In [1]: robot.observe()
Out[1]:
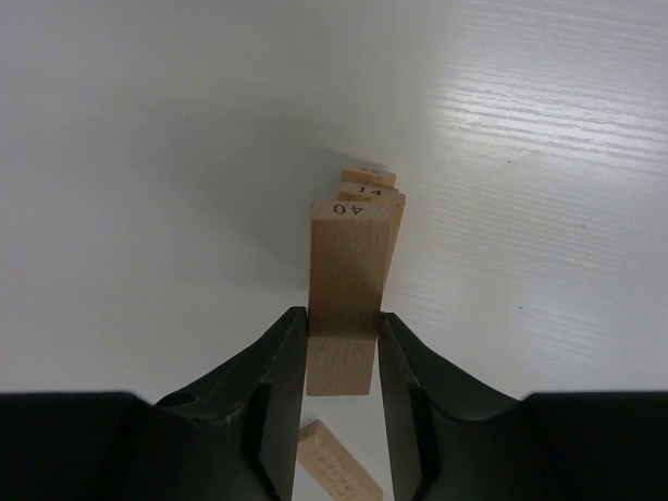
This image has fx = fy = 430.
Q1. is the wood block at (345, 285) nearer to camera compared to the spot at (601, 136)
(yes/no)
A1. yes

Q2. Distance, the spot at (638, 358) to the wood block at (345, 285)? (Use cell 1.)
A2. 19.9 centimeters

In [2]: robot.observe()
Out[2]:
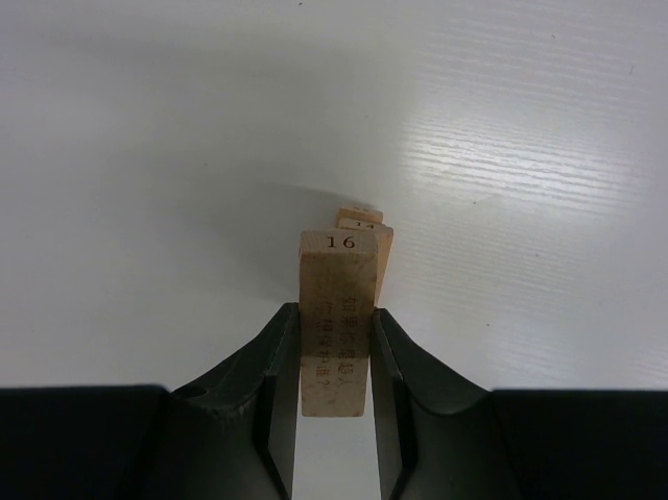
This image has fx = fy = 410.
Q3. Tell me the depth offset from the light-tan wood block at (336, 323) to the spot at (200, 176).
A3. 11.9 centimeters

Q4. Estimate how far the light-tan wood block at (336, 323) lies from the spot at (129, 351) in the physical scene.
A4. 22.7 centimeters

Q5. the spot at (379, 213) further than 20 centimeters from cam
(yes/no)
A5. yes

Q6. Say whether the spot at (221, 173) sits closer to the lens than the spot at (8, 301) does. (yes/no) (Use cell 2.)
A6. yes

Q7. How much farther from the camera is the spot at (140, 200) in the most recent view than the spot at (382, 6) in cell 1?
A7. 7.0 centimeters

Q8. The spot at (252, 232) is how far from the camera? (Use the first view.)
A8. 24.2 centimeters

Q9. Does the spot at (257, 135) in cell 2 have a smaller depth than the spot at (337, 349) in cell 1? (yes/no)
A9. no

